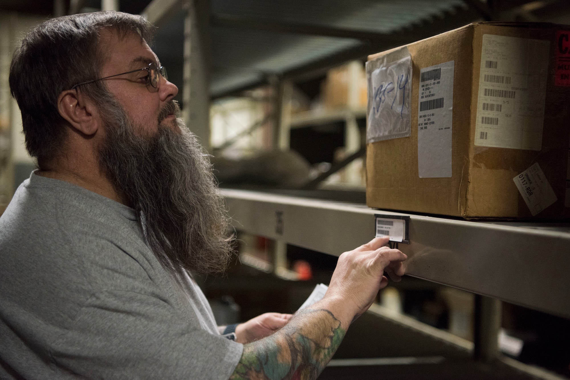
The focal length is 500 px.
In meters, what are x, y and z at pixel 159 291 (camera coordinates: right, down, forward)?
(-0.23, 0.18, 0.89)

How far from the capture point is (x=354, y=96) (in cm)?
387

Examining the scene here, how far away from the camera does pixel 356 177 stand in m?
3.92

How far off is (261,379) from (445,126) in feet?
1.73

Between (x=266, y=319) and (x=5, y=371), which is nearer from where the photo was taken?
(x=5, y=371)

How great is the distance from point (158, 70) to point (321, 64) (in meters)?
1.81

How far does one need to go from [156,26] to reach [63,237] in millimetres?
1186

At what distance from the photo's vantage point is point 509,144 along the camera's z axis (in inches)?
30.7

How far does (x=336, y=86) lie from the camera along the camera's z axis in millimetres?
4039

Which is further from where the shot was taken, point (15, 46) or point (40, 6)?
point (40, 6)

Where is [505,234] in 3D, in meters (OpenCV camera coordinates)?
(0.28, 0.06, 0.64)

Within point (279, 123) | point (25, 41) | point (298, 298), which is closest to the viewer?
point (25, 41)

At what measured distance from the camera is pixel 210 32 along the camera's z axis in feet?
7.18

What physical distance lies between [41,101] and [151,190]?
0.30 metres

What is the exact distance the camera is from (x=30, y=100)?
42.5 inches

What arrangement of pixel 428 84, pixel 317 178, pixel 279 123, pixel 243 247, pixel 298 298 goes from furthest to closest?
pixel 243 247 > pixel 279 123 > pixel 298 298 > pixel 317 178 > pixel 428 84

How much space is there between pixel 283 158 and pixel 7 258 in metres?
1.80

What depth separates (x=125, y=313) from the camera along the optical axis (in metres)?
0.81

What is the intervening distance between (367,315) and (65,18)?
208 cm

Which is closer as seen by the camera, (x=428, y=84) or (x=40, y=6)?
(x=428, y=84)

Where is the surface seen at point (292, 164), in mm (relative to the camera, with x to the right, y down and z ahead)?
(38, -133, 2572)

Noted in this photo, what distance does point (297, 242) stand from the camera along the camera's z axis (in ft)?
3.91

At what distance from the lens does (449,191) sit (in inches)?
32.2
